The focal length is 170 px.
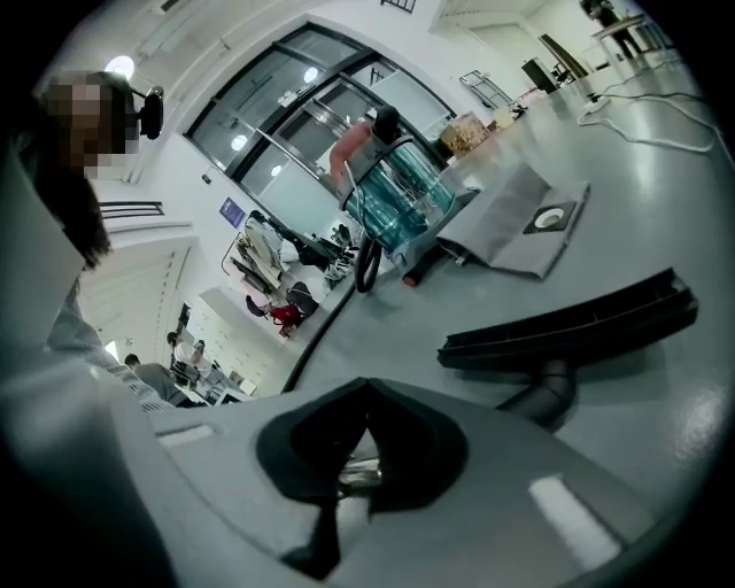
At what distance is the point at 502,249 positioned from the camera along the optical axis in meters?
0.29

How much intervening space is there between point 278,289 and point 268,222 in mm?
955

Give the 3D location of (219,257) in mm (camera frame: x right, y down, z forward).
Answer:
(-2475, -589, 2337)

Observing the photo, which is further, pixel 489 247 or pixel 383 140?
pixel 383 140

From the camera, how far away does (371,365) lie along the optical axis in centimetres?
39.0

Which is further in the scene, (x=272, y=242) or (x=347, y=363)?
(x=272, y=242)

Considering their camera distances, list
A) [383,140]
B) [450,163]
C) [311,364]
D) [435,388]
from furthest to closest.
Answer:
[450,163]
[311,364]
[383,140]
[435,388]

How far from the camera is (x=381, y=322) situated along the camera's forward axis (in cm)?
51.2

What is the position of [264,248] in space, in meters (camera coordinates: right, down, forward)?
(-1.297, -0.557, 1.943)

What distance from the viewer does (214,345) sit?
234.7cm

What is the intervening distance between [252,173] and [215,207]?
2.775 feet

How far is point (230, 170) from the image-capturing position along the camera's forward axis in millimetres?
2115

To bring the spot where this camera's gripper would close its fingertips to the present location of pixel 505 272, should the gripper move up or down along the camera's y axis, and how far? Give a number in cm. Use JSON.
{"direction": "up", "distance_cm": 8.9}

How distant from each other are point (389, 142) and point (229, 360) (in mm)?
3600

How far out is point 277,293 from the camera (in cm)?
230.3

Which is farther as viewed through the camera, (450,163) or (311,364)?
(450,163)

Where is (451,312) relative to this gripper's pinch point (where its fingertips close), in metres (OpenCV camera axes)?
(0.165, -0.015, 0.202)

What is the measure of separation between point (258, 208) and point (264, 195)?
0.32m

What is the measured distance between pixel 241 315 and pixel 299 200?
217.3cm

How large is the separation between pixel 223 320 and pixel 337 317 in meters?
2.48

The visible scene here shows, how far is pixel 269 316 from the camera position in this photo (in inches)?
93.71

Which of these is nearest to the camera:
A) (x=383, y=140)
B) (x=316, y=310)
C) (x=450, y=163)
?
(x=383, y=140)

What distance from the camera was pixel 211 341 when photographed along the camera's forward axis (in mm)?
2326

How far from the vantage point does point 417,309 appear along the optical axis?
1.355ft

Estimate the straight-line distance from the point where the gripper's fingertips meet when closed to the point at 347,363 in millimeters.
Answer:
422

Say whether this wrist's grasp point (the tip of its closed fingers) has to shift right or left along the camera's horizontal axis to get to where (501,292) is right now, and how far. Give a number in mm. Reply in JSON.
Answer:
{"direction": "right", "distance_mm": 224}

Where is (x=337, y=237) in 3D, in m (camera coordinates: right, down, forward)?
(-0.527, -0.939, 2.798)
